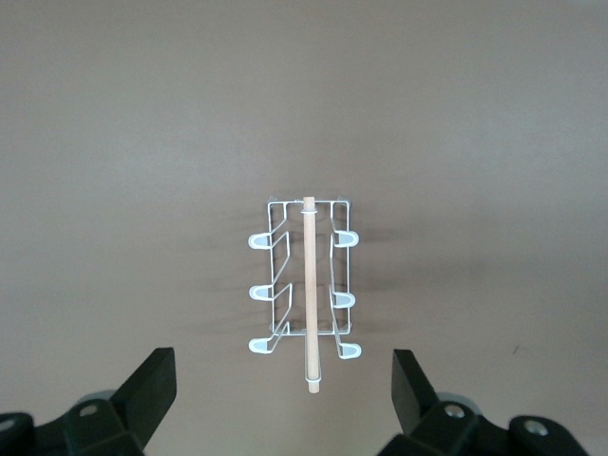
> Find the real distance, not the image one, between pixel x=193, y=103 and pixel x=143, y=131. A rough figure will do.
94 millimeters
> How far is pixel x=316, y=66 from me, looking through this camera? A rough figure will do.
586 millimeters
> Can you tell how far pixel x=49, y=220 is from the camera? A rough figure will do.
617 millimeters
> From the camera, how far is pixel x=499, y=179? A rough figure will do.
608 millimeters
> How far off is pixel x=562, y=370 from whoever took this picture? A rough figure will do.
653 millimeters
